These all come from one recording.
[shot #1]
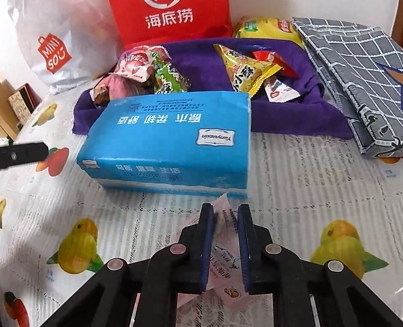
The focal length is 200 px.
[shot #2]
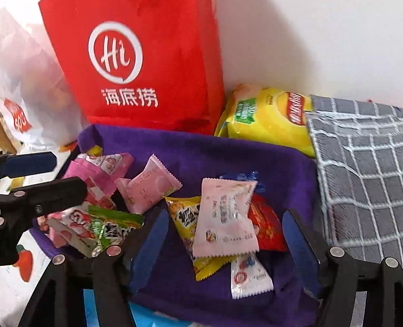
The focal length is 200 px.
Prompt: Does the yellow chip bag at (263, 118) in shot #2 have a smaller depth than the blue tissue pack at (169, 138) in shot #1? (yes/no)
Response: no

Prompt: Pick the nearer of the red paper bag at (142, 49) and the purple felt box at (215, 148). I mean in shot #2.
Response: the red paper bag

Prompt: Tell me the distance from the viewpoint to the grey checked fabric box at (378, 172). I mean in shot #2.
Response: 19.2 centimetres

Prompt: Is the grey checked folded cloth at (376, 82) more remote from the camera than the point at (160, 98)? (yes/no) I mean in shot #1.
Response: yes

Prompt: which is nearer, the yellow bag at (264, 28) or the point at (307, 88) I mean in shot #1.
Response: the point at (307, 88)

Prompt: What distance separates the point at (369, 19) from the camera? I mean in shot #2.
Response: 15.9 centimetres

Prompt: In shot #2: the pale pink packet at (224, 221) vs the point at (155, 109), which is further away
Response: the point at (155, 109)

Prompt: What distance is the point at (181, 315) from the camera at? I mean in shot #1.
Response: 12.2 centimetres

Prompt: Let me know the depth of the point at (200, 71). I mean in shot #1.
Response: 31.3 centimetres

